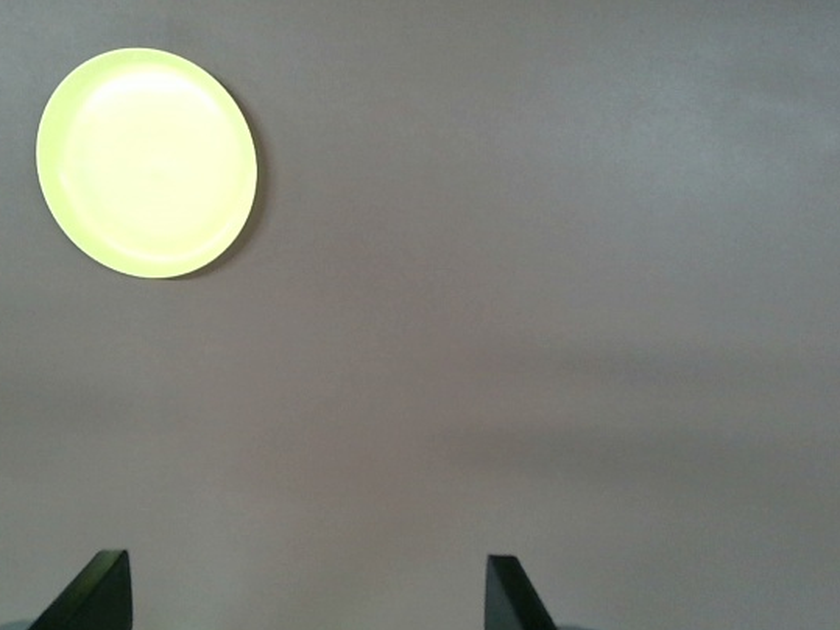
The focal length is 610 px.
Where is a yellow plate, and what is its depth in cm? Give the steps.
Position in the image: (144, 144)
Endpoints: (64, 80), (228, 244)
Span in the image = sqrt((228 - 64)^2 + (244 - 80)^2) = 232 px
Real span ≈ 18.4 cm
Distance from the camera = focal length * real span / span in the image = 610 * 18.4 / 232 = 48.4 cm
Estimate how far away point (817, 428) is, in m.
0.57
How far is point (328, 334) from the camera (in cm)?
55.4
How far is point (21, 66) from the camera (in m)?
0.50
